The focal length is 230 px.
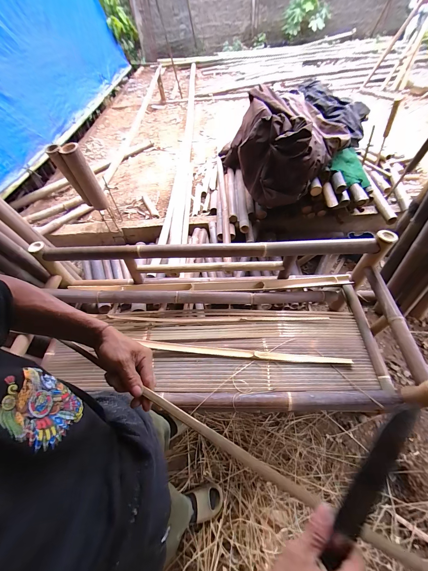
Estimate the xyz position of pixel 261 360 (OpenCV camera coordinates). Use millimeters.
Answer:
(212, 334, 1027)

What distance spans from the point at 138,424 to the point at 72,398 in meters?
0.16

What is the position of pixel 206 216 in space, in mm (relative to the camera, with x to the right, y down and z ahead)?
(-59, -557, 1845)

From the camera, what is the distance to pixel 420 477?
100.4cm

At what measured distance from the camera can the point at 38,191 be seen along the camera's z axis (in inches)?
84.33

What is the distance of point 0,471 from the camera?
0.20 meters

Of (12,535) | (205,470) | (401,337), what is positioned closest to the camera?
(12,535)

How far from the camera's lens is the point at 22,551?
0.21 m

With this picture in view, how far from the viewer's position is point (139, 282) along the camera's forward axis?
4.190 ft

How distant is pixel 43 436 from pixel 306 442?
1.21 meters

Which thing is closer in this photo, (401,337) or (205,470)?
(401,337)

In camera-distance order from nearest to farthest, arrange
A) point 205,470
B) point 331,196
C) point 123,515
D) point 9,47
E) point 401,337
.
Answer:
point 123,515, point 401,337, point 205,470, point 331,196, point 9,47

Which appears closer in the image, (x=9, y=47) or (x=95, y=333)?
(x=95, y=333)

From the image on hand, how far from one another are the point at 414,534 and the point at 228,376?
0.93m

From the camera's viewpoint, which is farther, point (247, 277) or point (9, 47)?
point (9, 47)

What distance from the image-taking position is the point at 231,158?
2055mm

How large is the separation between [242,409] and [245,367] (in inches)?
6.50

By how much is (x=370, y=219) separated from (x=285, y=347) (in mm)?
1356

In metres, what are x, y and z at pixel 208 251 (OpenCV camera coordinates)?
(-0.026, -0.164, 1.105)

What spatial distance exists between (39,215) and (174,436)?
2.05 meters

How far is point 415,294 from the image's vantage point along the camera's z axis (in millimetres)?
1275

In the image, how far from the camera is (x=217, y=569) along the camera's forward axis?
2.881 feet

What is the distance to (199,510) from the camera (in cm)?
96.6
